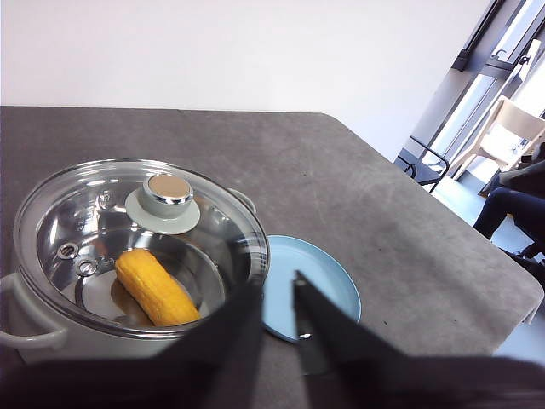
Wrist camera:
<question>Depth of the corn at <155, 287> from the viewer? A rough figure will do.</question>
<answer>40 cm</answer>
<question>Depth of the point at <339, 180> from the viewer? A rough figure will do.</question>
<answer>92 cm</answer>
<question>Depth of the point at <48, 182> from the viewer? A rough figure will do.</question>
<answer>38 cm</answer>
